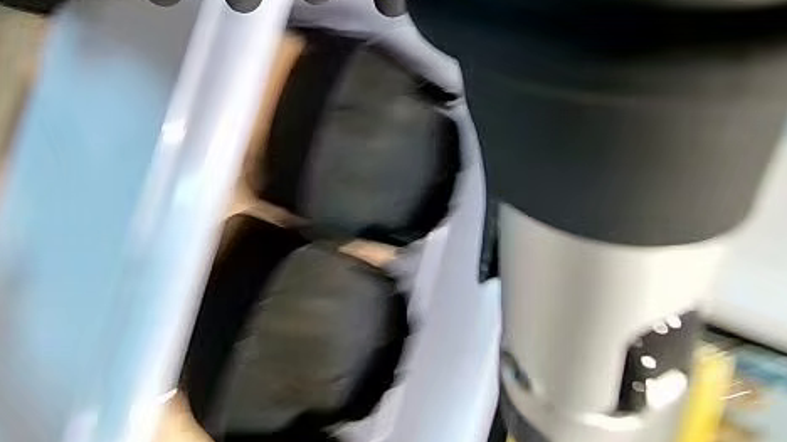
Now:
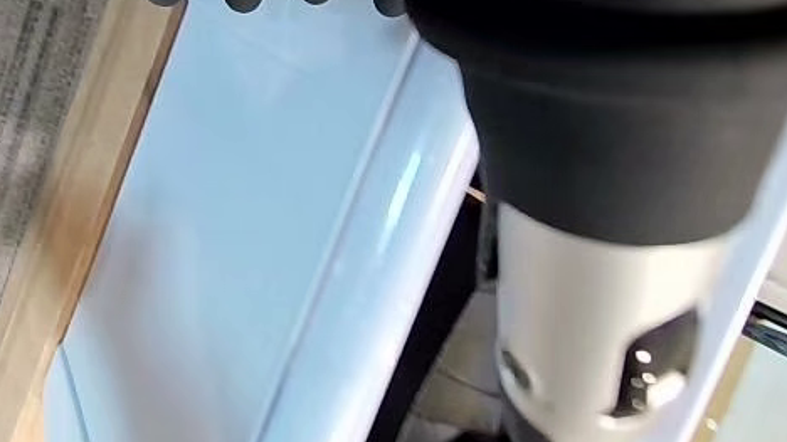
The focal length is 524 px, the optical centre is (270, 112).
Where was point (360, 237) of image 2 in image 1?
[126, 278]
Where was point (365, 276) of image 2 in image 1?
[130, 307]
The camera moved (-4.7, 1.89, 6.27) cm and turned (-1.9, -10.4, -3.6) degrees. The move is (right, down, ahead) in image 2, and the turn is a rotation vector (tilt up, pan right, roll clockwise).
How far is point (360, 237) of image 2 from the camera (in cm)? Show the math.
Match in image 1: (126, 278)
Lens distortion: small
Without the rotation = (126, 278) rotated by (1.9, 10.4, 3.6) degrees = (216, 248)
Disparity in x = 216 - 360 = -144 px
Pixels from centre = 216 - 270 = -54 px
Depth = (focal length * move right - pixels from centre * move ahead) / disparity = (524 * (-4.7) - (-54) * 6.27) / (-144) = (-2462.8 - (-338.58)) / (-144) = -2124.22 / (-144) = 14.8 cm
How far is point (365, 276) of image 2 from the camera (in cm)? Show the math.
Match in image 1: (130, 307)
Lens distortion: small
Without the rotation = (130, 307) rotated by (1.9, 10.4, 3.6) degrees = (218, 276)
Disparity in x = 218 - 365 = -147 px
Pixels from centre = 218 - 270 = -52 px
Depth = (focal length * move right - pixels from centre * move ahead) / disparity = (524 * (-4.7) - (-52) * 6.27) / (-147) = (-2462.8 - (-326.04)) / (-147) = -2136.76 / (-147) = 14.5 cm
